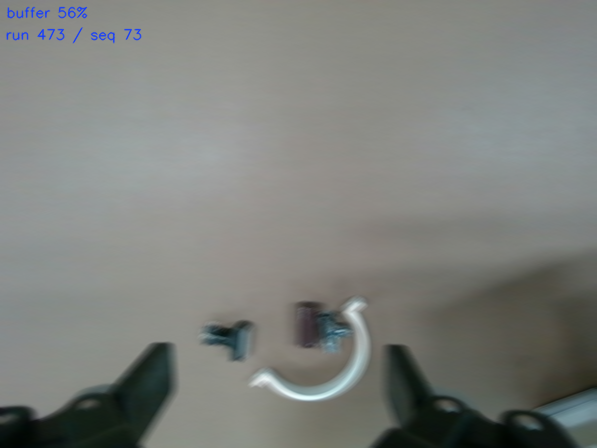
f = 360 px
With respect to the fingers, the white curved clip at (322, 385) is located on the right.
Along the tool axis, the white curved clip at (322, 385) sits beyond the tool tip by 0.36 m.
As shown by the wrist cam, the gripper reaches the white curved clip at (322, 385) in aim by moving down.
